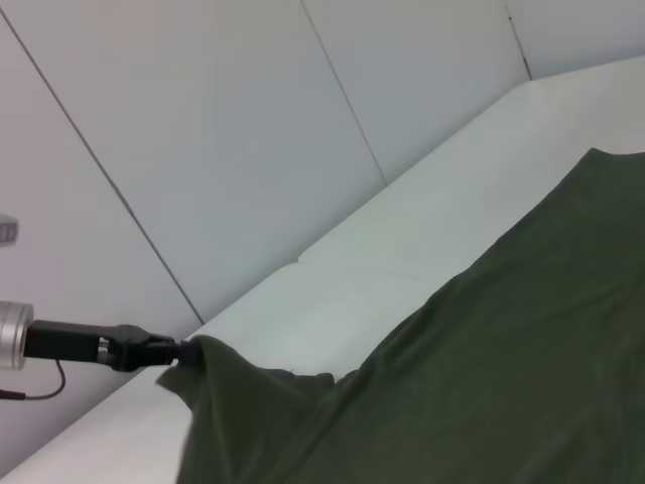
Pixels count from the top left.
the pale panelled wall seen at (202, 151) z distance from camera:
0.855 m
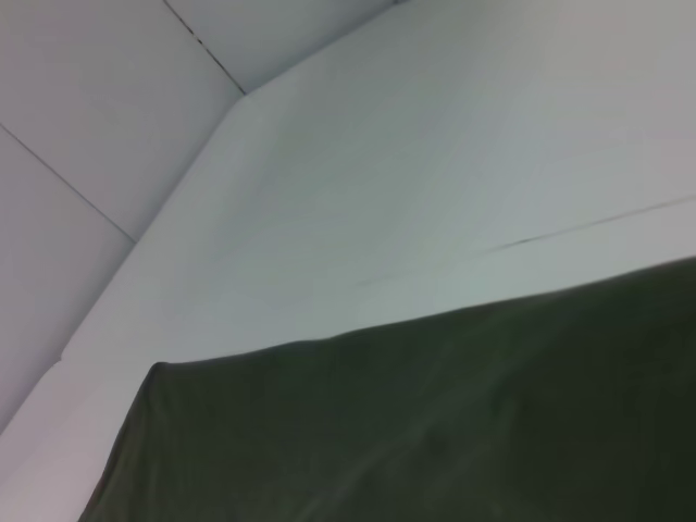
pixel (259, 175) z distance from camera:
0.885 m
